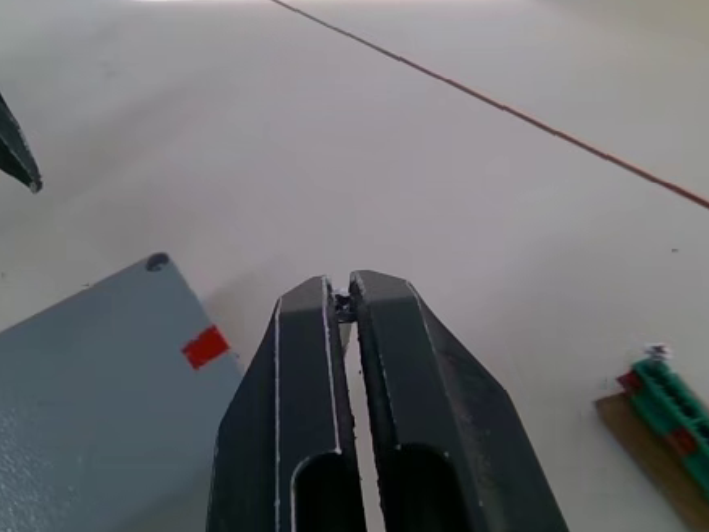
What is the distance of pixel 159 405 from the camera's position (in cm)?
14.1

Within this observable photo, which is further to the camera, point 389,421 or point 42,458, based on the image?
point 42,458

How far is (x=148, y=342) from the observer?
15.4cm

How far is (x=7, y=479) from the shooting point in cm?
13.0

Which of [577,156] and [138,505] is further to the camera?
[577,156]

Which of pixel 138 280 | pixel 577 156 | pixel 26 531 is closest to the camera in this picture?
pixel 26 531

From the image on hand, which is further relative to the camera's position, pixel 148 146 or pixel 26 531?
pixel 148 146

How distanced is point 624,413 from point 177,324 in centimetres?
13.2

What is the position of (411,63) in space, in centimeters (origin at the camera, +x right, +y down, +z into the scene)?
(3.3, -11.5, 36.0)

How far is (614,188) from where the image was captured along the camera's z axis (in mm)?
274

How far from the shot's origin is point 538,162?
28.9cm

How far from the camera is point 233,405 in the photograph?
7.2 cm

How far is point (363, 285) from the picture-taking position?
0.092m

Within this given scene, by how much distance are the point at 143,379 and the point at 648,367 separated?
0.469ft

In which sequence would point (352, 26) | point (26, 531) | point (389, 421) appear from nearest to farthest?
1. point (389, 421)
2. point (26, 531)
3. point (352, 26)

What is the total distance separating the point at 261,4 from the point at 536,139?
23.6 cm

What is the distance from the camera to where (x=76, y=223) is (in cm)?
27.7

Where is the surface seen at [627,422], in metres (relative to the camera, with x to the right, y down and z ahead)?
(0.079, 0.046, 0.190)

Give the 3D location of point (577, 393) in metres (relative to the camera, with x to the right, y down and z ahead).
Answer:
(0.070, 0.040, 0.203)

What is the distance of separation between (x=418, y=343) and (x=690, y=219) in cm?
22.4

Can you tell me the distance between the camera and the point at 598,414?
198mm
